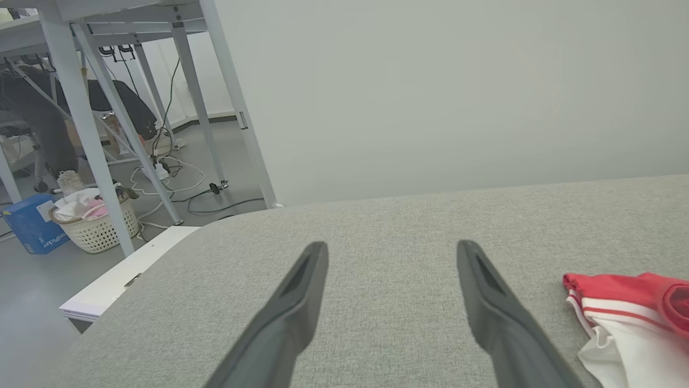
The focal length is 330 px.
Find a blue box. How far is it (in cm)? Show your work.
Location: (41, 234)
Endpoints: (23, 199), (49, 251)
Apparent size = sqrt((49 - 23)**2 + (251 - 199)**2) = 58 px
True size ~ 22.8 cm
Distance from the camera = focal length * true size / apparent size = 330 * 22.8 / 58 = 129.7 cm
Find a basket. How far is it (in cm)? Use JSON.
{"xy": [92, 234], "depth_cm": 117.9}
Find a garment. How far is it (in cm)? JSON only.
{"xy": [651, 315], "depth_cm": 21.1}
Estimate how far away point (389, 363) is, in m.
0.232
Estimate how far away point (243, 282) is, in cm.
33.7
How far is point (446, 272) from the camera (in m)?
0.302
